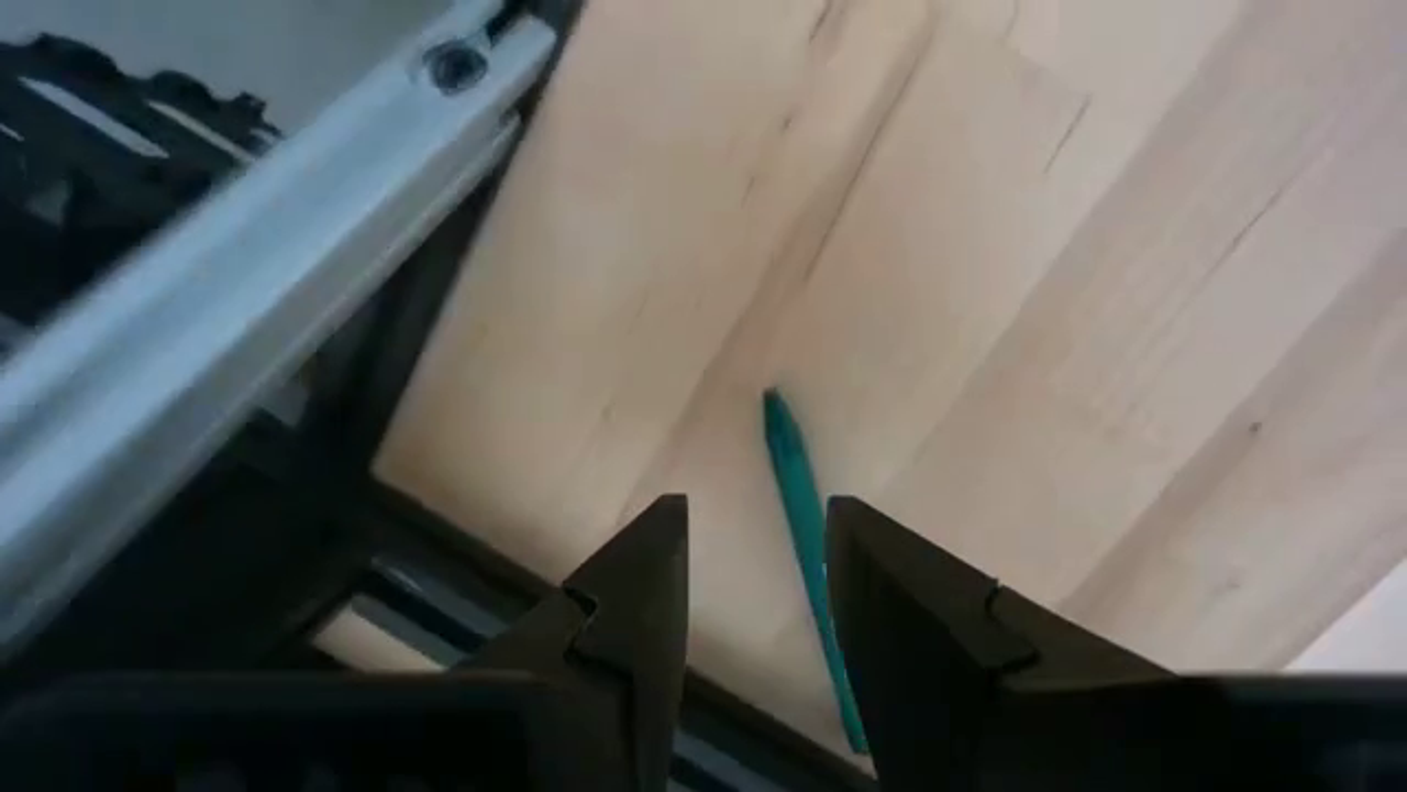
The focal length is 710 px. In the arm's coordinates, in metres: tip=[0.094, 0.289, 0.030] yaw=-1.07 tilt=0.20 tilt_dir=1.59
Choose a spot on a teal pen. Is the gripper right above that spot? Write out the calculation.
Teal pen: at (803, 557)
Going straight down, the gripper lands at: (782, 441)
Gap right in the picture ~ 0.005 m
Gap up in the picture ~ -0.027 m
Picture right, in the arm's axes = (cos(yaw), sin(yaw)) = (cos(-1.07), sin(-1.07)) = (0.480, -0.877)
Picture up, in the arm's axes = (-sin(yaw), cos(yaw)) = (0.877, 0.480)
Move = gap right * picture right + gap up * picture up = 0.005 * (0.480, -0.877) + (-0.027) * (0.877, 0.480) = (-0.021, -0.017) m
New position = tip + move = (0.094, 0.289) + (-0.021, -0.017) = (0.073, 0.272) m
Distance to move = sqrt((-0.021)**2 + (-0.017)**2) = 0.027 m
Lined up (within 0.02 m)? 0.027 >= 0.02, so no
